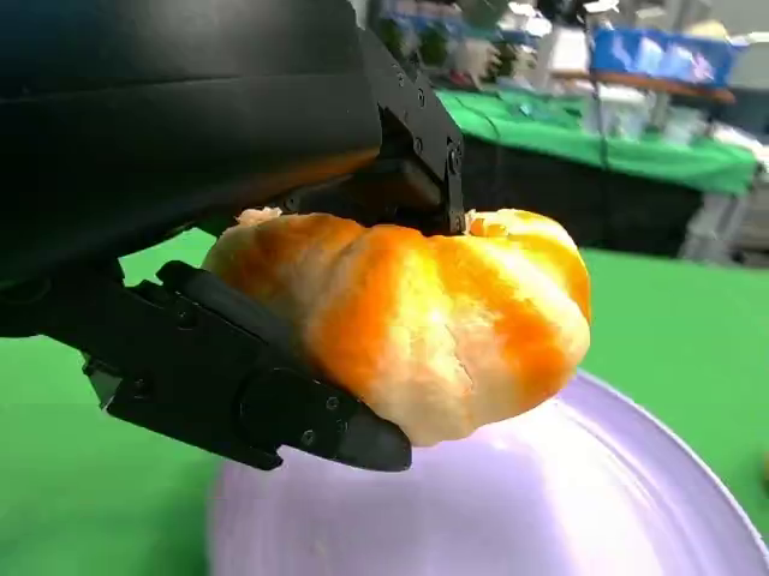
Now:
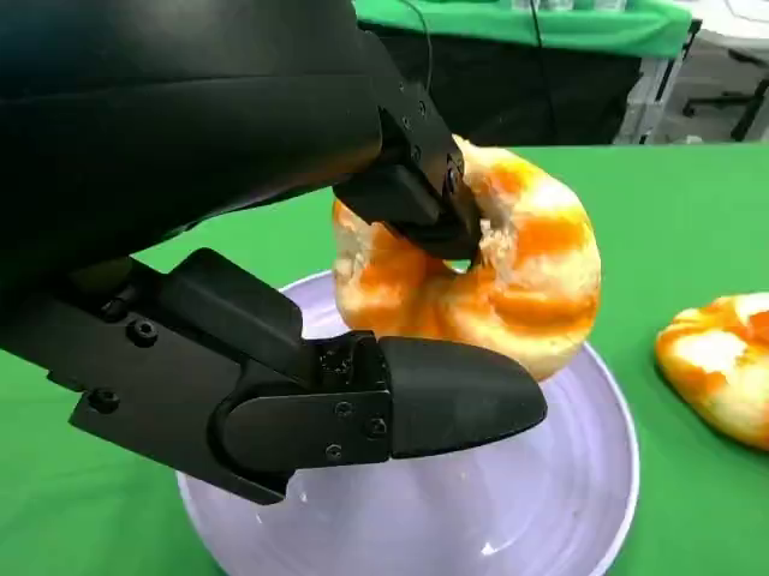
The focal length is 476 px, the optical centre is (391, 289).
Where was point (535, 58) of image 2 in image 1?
[596, 176]
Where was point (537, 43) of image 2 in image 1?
[604, 166]
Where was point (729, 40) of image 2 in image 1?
out of view
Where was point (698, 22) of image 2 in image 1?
[762, 164]
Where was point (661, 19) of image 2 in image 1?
[725, 158]
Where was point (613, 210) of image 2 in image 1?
[692, 320]
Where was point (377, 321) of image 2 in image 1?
hidden
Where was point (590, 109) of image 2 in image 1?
[650, 233]
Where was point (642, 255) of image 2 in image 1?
[730, 366]
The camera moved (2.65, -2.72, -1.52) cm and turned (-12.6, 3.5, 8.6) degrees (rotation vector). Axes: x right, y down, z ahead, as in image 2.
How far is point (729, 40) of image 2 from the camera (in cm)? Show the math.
In image 1: out of view, so can't triangulate
Estimated depth ≈ 82.3 cm
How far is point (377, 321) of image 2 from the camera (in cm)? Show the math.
In image 1: hidden, so can't triangulate
Estimated depth ≈ 15.6 cm
